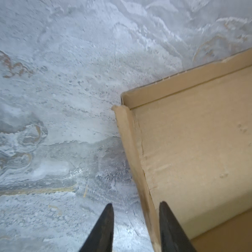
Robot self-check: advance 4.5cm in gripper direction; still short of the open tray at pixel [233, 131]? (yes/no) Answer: Yes.
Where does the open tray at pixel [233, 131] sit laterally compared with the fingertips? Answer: Right: 118mm.
